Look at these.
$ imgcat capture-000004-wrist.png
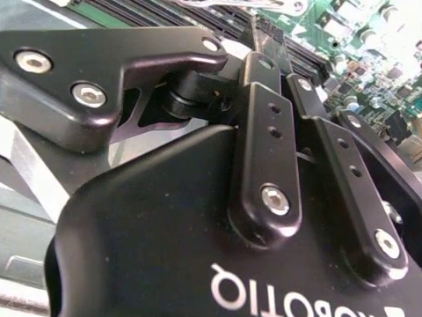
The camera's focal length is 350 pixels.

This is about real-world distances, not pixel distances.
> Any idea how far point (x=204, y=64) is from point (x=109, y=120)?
Looks like 4.1 centimetres.
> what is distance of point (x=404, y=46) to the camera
19.4 centimetres, roughly.
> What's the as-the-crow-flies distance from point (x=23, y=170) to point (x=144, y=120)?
4.0 centimetres or so.
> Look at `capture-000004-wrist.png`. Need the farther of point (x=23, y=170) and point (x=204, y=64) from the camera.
Point (x=204, y=64).
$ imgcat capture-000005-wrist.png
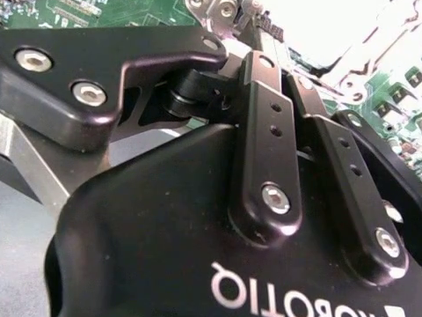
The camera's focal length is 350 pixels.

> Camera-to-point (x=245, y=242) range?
It's about 6.1 centimetres away.
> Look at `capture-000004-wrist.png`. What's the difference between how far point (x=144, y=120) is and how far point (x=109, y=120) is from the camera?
About 3.6 centimetres.
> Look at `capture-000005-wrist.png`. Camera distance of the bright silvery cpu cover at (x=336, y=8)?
Roughly 14.2 centimetres.
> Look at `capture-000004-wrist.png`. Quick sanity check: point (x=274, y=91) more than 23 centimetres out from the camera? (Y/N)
N
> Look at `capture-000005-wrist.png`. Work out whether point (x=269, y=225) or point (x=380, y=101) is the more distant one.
I think point (x=380, y=101).
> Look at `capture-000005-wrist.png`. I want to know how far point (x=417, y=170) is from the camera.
21.5 centimetres, roughly.
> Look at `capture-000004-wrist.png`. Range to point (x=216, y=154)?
That's 7.6 centimetres.
